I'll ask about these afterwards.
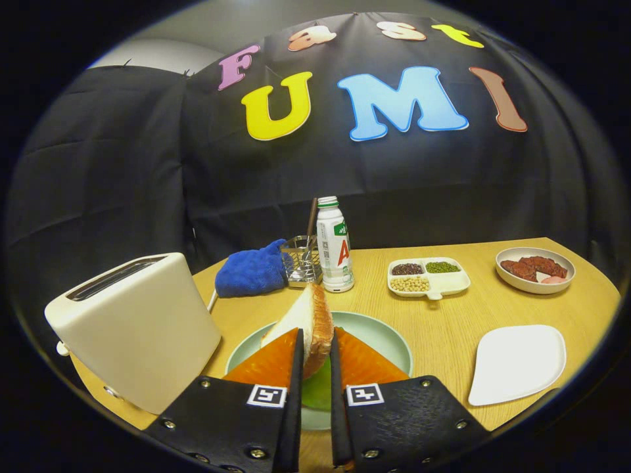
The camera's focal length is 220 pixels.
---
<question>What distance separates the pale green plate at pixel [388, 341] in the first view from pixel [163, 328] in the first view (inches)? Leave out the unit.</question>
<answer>10.5</answer>
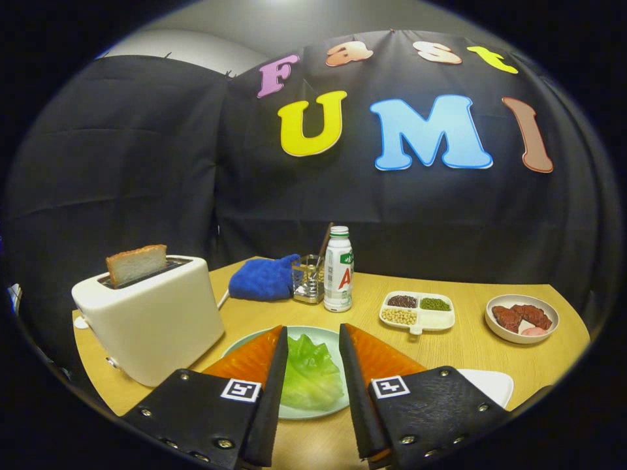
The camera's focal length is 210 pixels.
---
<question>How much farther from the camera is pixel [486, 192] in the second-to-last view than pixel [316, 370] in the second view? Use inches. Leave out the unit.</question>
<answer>8.8</answer>
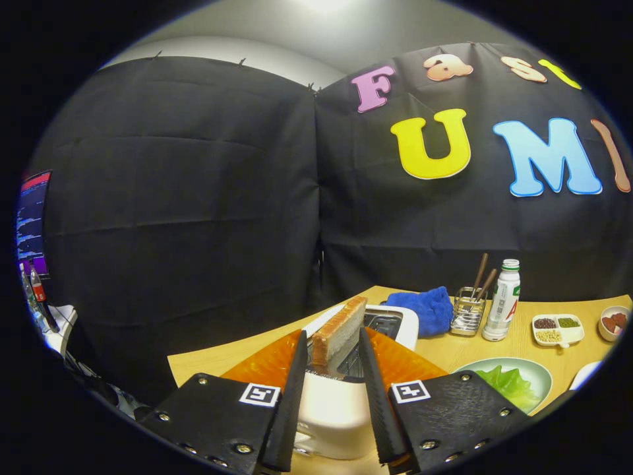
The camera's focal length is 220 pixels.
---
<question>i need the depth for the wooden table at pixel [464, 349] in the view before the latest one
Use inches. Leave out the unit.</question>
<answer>9.5</answer>
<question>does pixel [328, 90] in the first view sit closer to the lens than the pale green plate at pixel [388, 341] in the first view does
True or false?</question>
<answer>false</answer>
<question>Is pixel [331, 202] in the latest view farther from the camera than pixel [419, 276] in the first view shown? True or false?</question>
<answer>true</answer>
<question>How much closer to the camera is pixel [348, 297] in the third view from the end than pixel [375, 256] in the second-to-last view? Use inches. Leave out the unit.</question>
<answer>10.1</answer>
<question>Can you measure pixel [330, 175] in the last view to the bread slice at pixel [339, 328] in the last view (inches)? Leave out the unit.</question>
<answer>38.1</answer>
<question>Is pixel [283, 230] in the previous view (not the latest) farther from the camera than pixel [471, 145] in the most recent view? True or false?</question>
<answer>true</answer>
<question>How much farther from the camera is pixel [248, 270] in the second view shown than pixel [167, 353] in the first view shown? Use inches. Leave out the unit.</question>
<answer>15.5</answer>
